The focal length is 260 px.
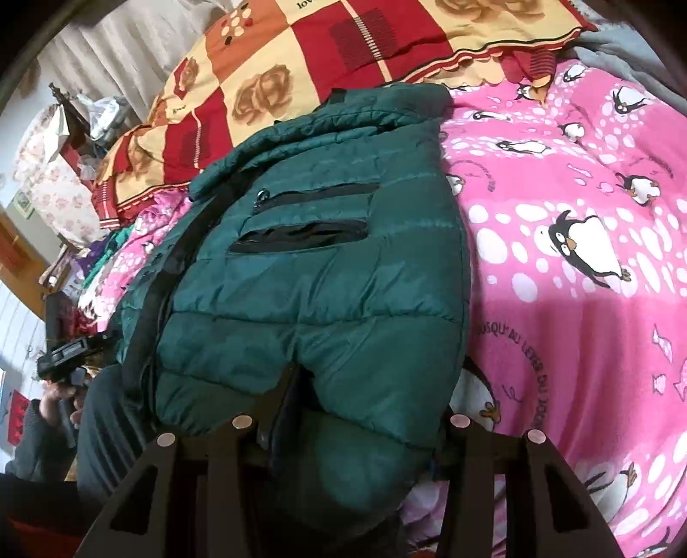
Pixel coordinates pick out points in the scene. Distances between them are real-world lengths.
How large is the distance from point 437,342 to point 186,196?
852 millimetres

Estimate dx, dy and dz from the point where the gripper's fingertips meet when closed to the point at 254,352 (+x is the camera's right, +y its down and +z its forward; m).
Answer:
(-0.049, -0.011, 0.002)

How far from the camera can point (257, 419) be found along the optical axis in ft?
0.259

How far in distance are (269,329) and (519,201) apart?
0.547 feet

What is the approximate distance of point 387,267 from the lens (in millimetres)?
115

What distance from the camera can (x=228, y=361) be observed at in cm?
13.9

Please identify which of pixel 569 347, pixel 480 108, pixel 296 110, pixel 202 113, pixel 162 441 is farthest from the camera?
pixel 202 113

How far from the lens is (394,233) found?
0.418ft

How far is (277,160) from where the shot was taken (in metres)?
0.293

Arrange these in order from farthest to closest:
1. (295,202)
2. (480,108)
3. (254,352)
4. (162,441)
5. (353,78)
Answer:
(353,78) → (480,108) → (295,202) → (254,352) → (162,441)

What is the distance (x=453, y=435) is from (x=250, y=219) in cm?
20.7

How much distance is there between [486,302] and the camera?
11.1 cm

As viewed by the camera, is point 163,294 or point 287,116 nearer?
point 163,294

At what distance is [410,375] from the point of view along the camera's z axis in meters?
0.086

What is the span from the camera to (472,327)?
4.30 inches

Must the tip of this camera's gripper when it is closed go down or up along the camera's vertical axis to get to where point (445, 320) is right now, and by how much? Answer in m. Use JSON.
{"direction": "up", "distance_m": 0.030}

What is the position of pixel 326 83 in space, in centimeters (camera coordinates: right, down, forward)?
(-3.9, -42.9, 38.2)

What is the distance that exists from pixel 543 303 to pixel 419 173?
0.351ft

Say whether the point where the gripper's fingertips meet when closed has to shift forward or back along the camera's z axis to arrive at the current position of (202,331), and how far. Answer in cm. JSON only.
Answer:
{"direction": "forward", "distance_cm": 2.8}

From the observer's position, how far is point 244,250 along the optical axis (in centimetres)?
17.8

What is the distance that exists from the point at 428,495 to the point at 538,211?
0.164m

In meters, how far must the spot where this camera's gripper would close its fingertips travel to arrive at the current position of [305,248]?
0.076

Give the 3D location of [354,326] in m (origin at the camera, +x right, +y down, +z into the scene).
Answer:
(0.003, 0.010, 0.112)

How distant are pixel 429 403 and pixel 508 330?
5.3 cm

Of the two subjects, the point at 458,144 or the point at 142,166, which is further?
the point at 142,166

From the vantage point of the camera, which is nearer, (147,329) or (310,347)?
(310,347)

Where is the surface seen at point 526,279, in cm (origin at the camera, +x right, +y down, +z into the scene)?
(8.7, -1.2, 10.6)
